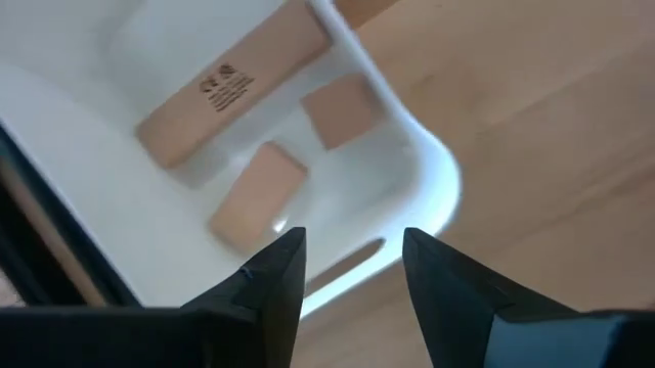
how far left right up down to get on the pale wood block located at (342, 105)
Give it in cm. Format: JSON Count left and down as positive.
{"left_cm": 0.4, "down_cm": -3.7}

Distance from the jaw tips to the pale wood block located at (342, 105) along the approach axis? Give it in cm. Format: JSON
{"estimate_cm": 7.6}

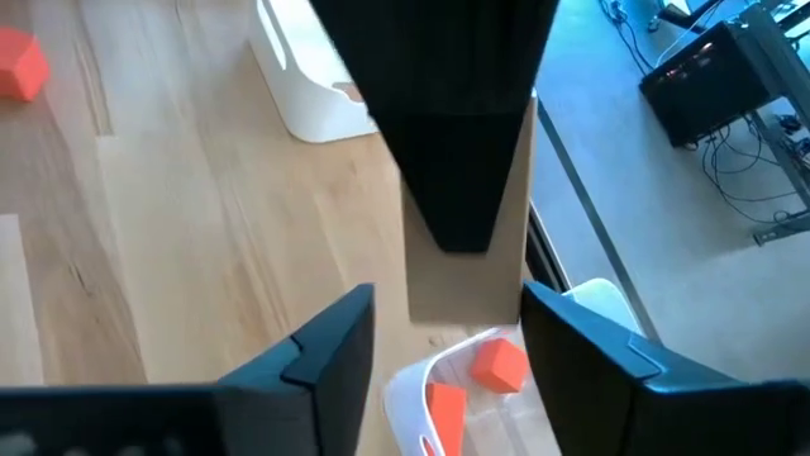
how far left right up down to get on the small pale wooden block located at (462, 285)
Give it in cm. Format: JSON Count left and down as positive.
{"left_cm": -0.2, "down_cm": -0.8}

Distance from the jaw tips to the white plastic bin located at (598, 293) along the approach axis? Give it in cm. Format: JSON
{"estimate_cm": 20.8}

